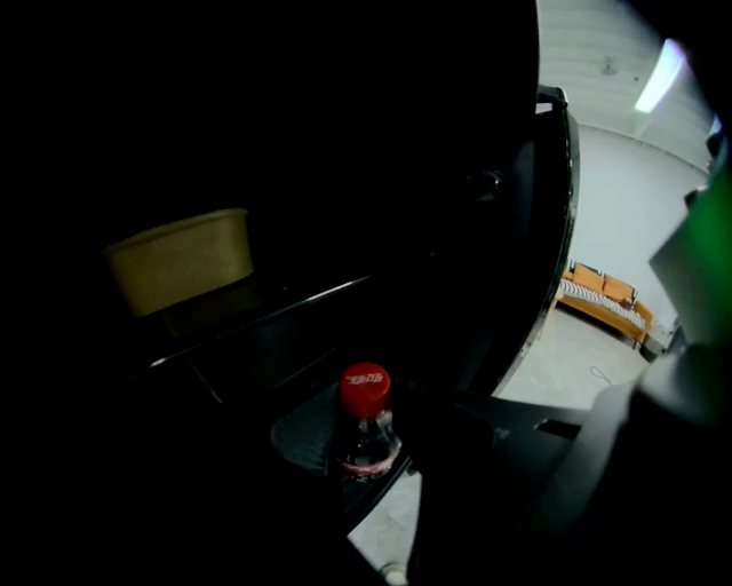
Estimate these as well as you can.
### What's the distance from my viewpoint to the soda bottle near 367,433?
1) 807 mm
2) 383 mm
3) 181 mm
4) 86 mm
4)

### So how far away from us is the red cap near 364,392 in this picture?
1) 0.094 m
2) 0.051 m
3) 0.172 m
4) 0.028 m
1)

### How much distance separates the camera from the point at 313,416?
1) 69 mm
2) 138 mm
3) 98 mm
1)

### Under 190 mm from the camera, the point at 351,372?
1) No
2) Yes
2)

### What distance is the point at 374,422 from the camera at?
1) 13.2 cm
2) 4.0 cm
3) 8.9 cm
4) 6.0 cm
3)

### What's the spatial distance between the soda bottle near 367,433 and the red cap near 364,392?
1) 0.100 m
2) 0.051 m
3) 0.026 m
3)

